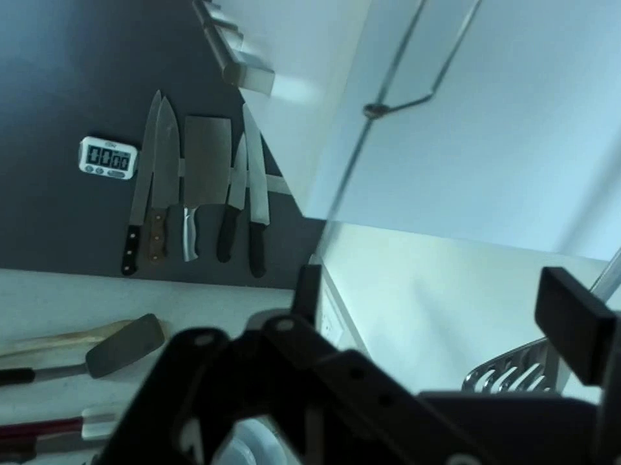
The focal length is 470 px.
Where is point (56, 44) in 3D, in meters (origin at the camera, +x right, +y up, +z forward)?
(-0.370, 0.276, 0.723)

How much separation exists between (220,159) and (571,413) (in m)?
0.83

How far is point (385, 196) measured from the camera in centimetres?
26.0

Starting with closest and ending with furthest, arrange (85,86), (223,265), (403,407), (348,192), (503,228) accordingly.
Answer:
1. (403,407)
2. (348,192)
3. (503,228)
4. (85,86)
5. (223,265)

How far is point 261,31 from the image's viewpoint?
0.41 meters

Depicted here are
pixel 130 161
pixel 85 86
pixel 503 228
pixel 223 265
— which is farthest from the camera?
pixel 223 265

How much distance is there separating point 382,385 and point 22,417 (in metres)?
0.70

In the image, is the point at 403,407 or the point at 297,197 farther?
the point at 297,197

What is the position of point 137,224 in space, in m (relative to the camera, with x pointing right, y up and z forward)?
(-0.315, 0.015, 0.893)

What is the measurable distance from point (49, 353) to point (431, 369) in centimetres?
56.2

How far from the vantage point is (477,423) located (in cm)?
8.6

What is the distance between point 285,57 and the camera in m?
0.33

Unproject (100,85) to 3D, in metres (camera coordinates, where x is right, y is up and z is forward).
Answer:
(-0.325, 0.229, 0.764)

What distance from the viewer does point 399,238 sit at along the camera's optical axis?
2.494 ft

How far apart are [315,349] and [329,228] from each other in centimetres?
91.5

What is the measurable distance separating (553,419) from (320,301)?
891 millimetres

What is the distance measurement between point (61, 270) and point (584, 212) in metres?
0.88

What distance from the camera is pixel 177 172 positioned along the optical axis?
2.832ft

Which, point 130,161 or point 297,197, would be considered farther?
point 130,161

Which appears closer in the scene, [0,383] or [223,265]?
[0,383]

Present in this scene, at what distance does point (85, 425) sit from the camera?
64.3cm

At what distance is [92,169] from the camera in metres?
0.82

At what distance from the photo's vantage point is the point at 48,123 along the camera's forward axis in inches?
30.47
